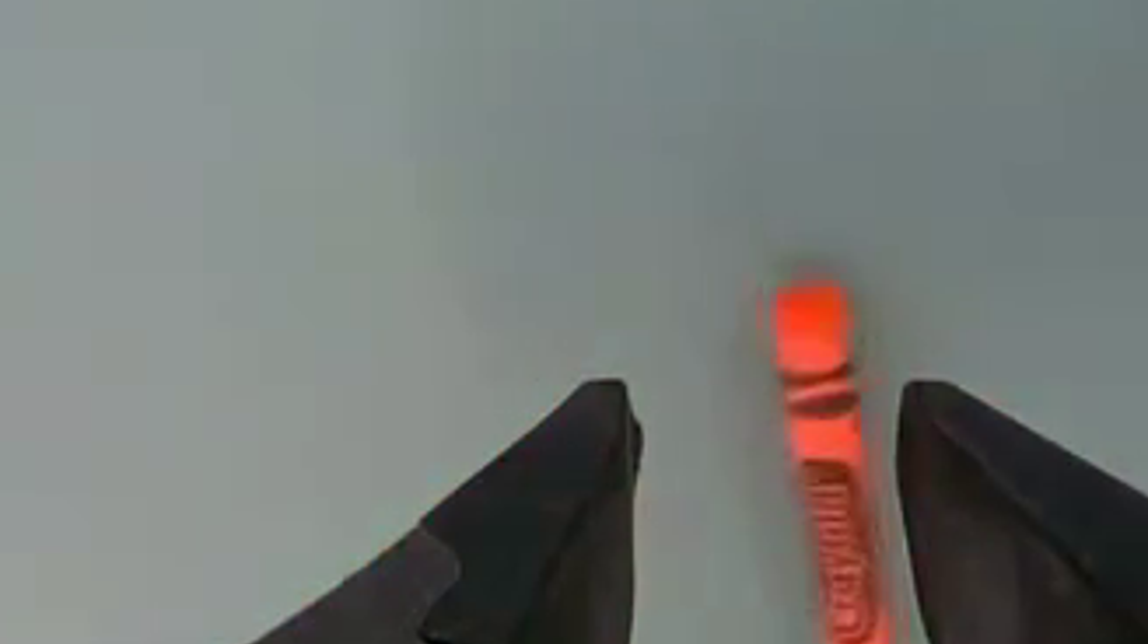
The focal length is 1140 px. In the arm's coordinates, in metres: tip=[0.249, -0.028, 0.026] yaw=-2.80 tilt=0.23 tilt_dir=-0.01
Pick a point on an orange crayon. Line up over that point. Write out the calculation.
Orange crayon: at (810, 302)
Going straight down, the gripper lands at: (800, 329)
Error right in the image: about 0.001 m
Error up in the image: about 0.004 m
Image right, in the arm's axes = (cos(yaw), sin(yaw)) = (cos(-2.80), sin(-2.80)) = (-0.942, -0.335)
Image up, in the arm's axes = (-sin(yaw), cos(yaw)) = (0.335, -0.942)
Move = error right * image right + error up * image up = 0.001 * (-0.942, -0.335) + 0.004 * (0.335, -0.942) = (0.000, -0.004) m
Target = tip + move = (0.249, -0.028) + (0.000, -0.004) = (0.249, -0.032) m
Distance to move = sqrt(0.000^2 + (-0.004)^2) = 0.004 m
Lined up before moving (within 0.02 m)? 0.004 < 0.02, so yes
